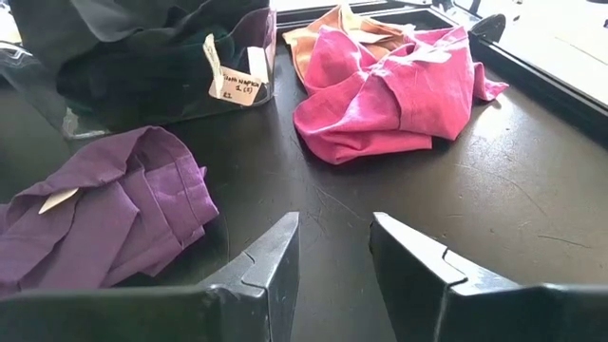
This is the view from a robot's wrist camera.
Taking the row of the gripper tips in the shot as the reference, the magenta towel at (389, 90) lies above it.
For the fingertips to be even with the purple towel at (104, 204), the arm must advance 8.7 cm.
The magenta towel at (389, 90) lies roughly 20.0 cm from the fingertips.
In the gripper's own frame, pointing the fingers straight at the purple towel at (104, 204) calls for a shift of 14.8 cm to the left and 3.7 cm down.
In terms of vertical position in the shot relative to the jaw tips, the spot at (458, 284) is further down.
